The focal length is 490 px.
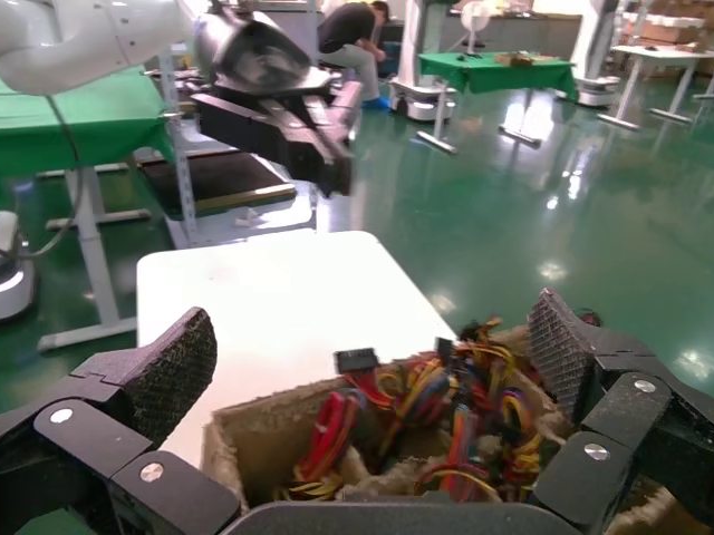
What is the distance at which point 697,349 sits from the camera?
2.018 m

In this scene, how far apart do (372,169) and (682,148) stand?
2.737 meters

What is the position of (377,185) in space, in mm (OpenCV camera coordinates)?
(129, -526, 3152)

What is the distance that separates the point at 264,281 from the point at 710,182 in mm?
3755

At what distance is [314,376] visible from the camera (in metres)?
0.827

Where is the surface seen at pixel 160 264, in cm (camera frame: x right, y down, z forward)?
(-44.7, -0.6, 108.6)

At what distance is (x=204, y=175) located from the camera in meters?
2.033

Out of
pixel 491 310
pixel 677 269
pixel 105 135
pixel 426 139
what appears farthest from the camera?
pixel 426 139

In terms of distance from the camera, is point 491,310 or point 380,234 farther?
point 380,234

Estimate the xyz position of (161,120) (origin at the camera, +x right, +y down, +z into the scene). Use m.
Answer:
(-0.570, -0.427, 1.394)

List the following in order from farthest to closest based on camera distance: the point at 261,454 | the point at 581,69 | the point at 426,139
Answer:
the point at 581,69
the point at 426,139
the point at 261,454

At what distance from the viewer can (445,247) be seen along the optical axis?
8.333 ft

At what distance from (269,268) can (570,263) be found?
1896 mm

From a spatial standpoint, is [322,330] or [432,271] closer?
[322,330]

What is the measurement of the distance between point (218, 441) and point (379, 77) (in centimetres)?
498.9

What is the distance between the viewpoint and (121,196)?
9.078 feet

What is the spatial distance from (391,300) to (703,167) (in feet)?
12.712

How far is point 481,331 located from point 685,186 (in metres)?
3.722

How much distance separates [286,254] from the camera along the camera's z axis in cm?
115.9

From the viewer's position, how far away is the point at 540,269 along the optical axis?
243.9 centimetres

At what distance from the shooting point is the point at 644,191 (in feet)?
10.994

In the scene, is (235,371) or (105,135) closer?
(235,371)

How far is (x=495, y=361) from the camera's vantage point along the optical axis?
18.77 inches
